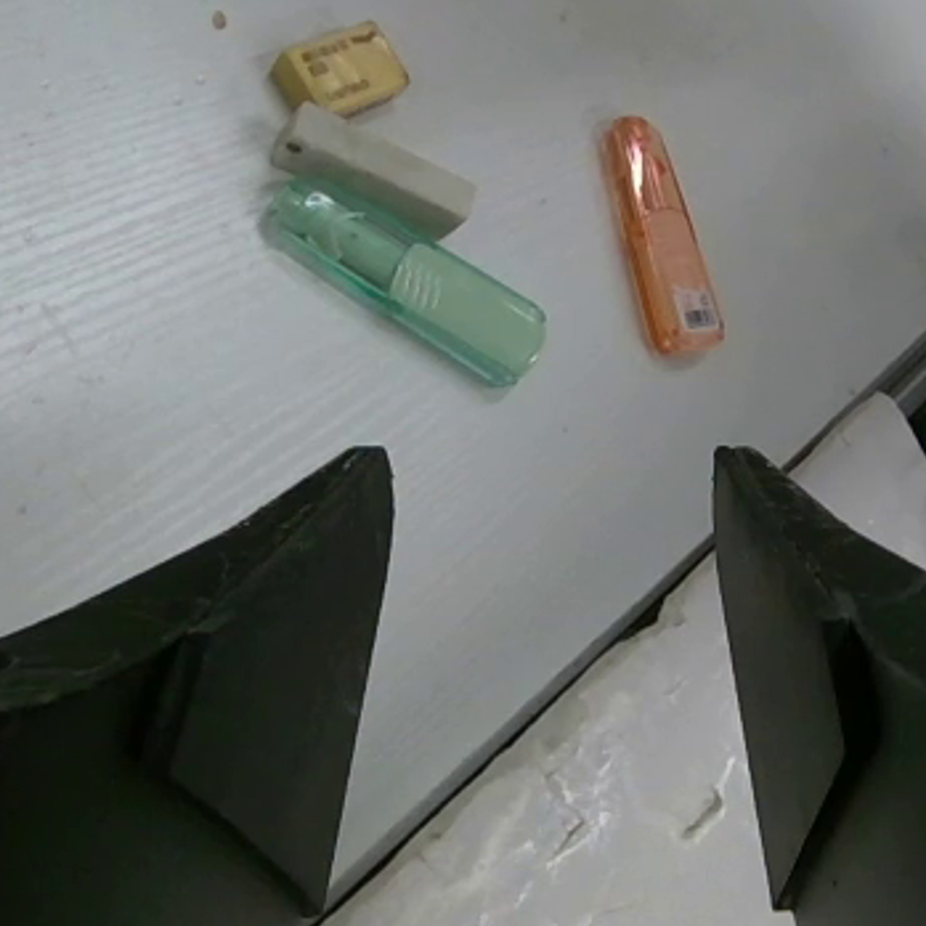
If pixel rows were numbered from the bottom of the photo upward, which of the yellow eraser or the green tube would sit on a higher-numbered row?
The yellow eraser

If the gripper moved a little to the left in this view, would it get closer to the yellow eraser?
Yes

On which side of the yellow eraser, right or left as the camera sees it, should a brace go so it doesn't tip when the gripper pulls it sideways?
Right

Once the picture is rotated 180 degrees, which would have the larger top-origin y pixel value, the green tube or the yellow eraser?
The yellow eraser

